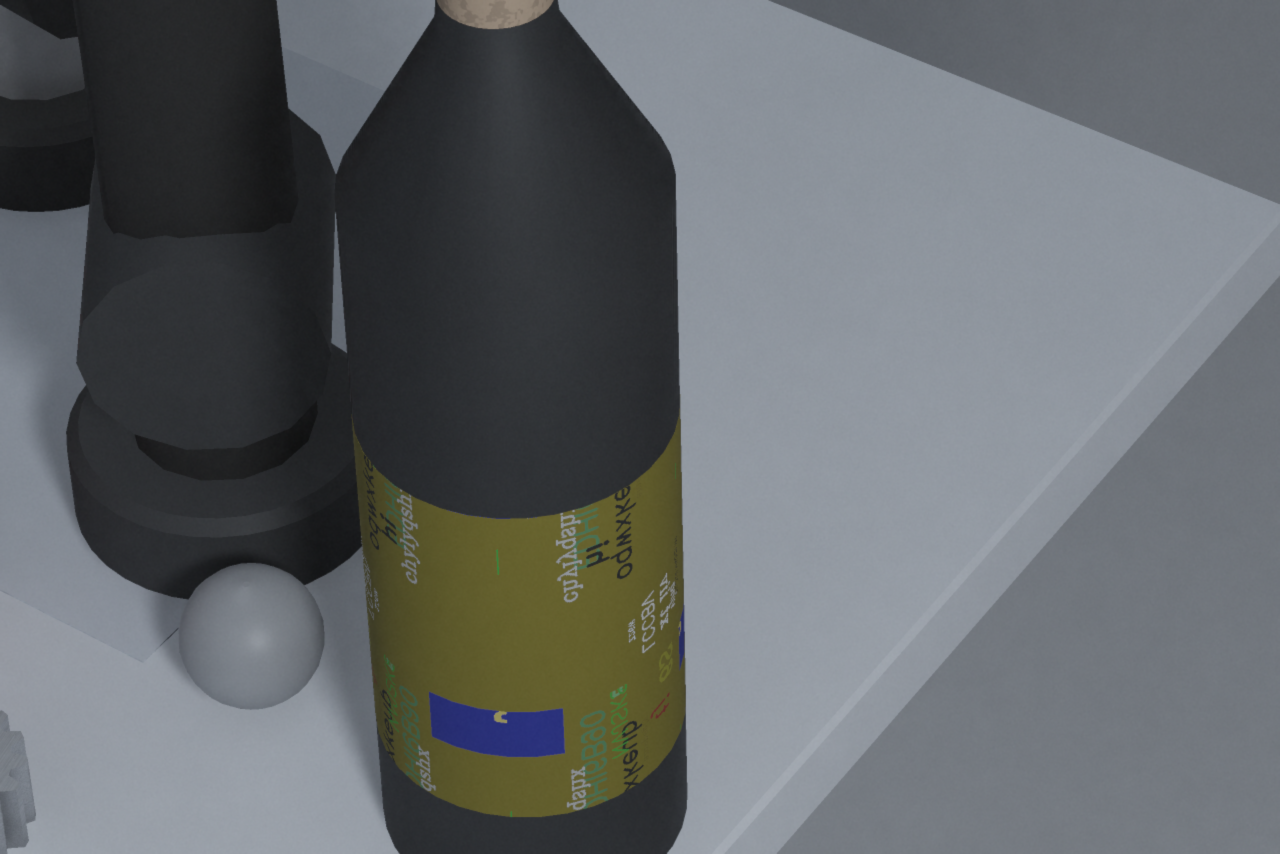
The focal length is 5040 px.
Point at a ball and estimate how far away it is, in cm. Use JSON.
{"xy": [251, 636], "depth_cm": 145.5}
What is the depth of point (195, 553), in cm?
149.7
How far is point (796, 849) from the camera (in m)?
2.40
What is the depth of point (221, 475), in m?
1.50
